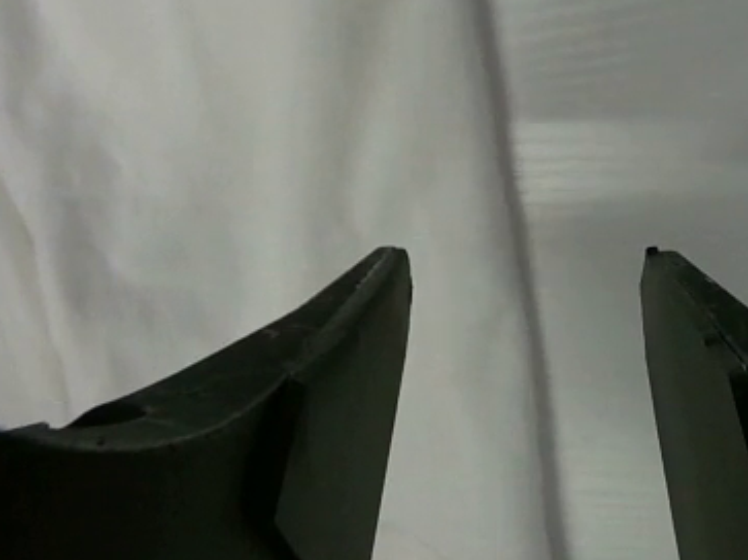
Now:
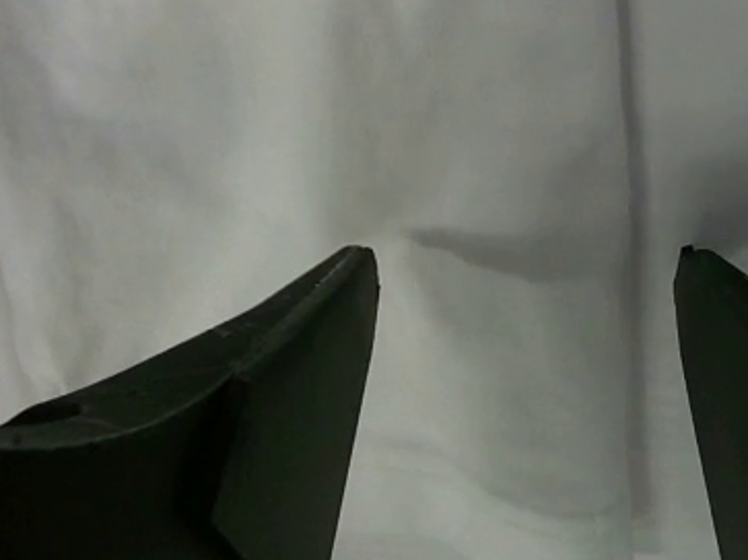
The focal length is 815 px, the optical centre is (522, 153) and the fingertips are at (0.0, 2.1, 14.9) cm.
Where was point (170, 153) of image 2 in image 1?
[196, 312]
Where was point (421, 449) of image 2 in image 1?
[392, 529]
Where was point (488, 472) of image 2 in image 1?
[443, 543]
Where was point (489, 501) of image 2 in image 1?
out of view
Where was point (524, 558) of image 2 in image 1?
out of view
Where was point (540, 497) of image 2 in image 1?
out of view
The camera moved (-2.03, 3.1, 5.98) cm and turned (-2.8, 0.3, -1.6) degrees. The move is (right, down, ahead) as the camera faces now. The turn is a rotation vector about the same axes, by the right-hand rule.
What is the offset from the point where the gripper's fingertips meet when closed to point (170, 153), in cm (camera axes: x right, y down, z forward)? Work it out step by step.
In image 1: (196, 312)
Lens distortion: small
With the camera's turn undone = (196, 312) rotated by (2.8, -0.3, 1.6) degrees = (190, 262)
Shift in y = 262 - 153 = 109 px
Pixels from centre = 262 - 153 = 109 px
Depth = (focal length · move down - pixels from centre · move ahead) / shift = (815 · 3.1 - 109 · 5.98) / 109 = (2526.5 - 651.82) / 109 = 1874.68 / 109 = 17.2 cm
Right of the camera = (x - centre x) · depth / focal length = (170 - 522) · 17.2 / 815 = -7.4 cm
Down from the camera = (y - centre y) · depth / focal length = (153 - 153) · 17.2 / 815 = 0.0 cm
Offset = (right, down, depth) - fingertips = (-7.4, 0.0, 17.2) - (0.0, 2.1, 14.9) = (-7.4, -2.1, 2.3) cm
Is that point where the fingertips would close? no
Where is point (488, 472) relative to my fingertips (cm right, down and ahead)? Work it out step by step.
In image 1: (443, 543)
Lens distortion: small
With the camera's turn undone = (443, 543) rotated by (2.8, -0.3, 1.6) degrees = (430, 493)
Shift in x = 430 - 488 = -58 px
Pixels from centre = 430 - 522 = -92 px
Depth = (focal length · move right - pixels from centre · move ahead) / shift = (815 · (-2.03) - (-92) · 5.98) / (-58) = (-1654.45 - (-550.16)) / (-58) = -1104.29 / (-58) = 19.0 cm
Right of the camera = (x - centre x) · depth / focal length = (488 - 522) · 19.0 / 815 = -0.8 cm
Down from the camera = (y - centre y) · depth / focal length = (472 - 153) · 19.0 / 815 = 7.4 cm
Offset = (right, down, depth) - fingertips = (-0.8, 7.4, 19.0) - (0.0, 2.1, 14.9) = (-0.8, 5.3, 4.1) cm
Is that point where the fingertips would close? no
